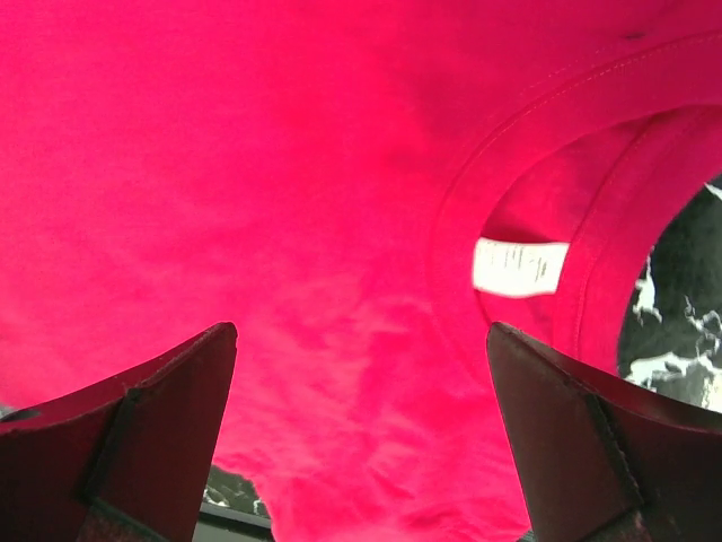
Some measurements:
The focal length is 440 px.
- What left-right shift would put the TCP in line with the shirt at (x=282, y=226)? In centimetres, please. Digits only. Use signs: + is left.
= +3.7
- The shirt at (x=282, y=226) — depth? In centimetres, please. Digits only.
= 21.0
